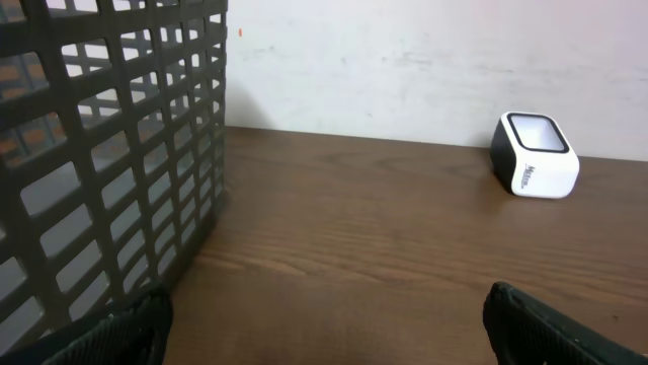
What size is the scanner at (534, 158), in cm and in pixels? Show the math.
Real span ≈ 12.7 cm
Endpoints: (531, 197), (539, 114)
Apparent span = √((539 - 531)² + (197 - 114)²) = 83 px
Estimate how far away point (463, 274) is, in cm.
33.7
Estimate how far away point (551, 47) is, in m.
0.507
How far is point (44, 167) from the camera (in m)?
0.130
